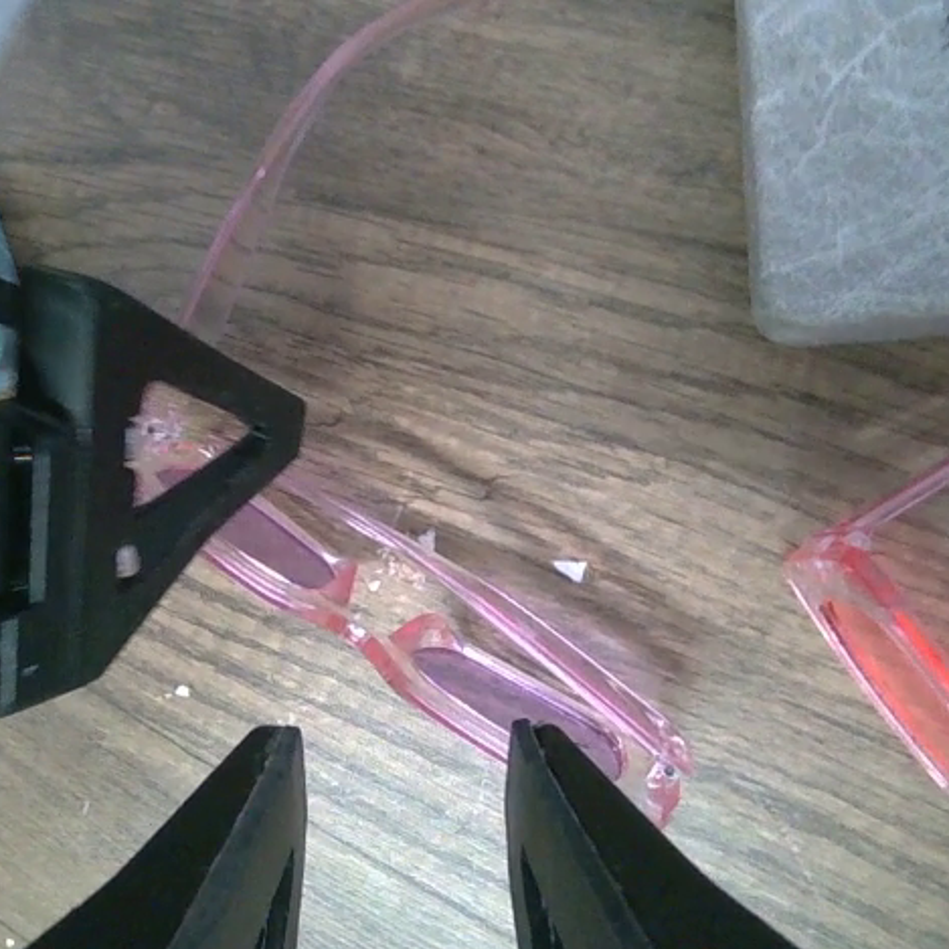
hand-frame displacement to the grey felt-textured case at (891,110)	right 8.6 cm, up 7.3 cm and forward 8.3 cm
